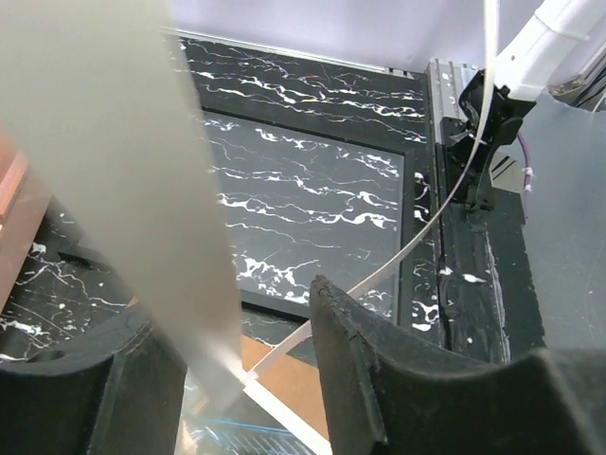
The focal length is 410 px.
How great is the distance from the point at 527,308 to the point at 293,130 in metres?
0.425

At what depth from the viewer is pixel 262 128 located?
26.71 inches

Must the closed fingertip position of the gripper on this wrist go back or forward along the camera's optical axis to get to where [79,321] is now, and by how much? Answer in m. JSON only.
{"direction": "forward", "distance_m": 0.289}

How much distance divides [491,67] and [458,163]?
15.7cm

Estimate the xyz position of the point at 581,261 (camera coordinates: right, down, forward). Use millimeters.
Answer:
(392, 48, 621)

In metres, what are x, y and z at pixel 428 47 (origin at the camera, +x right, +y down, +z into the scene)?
(0.252, -0.364, 0.863)

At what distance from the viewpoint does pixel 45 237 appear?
49.0 cm

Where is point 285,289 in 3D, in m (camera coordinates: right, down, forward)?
(-0.023, 0.077, 0.509)

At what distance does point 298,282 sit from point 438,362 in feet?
1.471

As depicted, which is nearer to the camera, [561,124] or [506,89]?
[506,89]

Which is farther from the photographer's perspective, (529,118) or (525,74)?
(529,118)

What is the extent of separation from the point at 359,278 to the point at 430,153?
290 mm

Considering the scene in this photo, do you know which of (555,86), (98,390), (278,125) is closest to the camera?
(98,390)

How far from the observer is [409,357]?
0.076 m

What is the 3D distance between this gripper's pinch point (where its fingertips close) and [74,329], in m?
0.381

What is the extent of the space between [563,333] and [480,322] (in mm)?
106

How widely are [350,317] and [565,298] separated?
585 millimetres

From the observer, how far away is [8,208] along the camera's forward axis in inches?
15.69

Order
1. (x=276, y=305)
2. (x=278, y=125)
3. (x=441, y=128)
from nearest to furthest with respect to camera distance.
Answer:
(x=276, y=305)
(x=278, y=125)
(x=441, y=128)

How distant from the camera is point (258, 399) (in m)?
0.424

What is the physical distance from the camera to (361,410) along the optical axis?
73 millimetres

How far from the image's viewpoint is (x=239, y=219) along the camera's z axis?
0.561 meters

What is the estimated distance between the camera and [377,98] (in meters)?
0.779

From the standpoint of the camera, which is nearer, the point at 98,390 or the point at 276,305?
the point at 98,390

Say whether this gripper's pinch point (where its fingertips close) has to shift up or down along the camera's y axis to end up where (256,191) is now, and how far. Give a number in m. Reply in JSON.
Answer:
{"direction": "up", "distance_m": 0.072}

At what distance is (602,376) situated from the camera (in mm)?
35

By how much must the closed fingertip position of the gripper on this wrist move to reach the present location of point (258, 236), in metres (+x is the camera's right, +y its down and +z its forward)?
(-0.043, -0.007, 0.401)
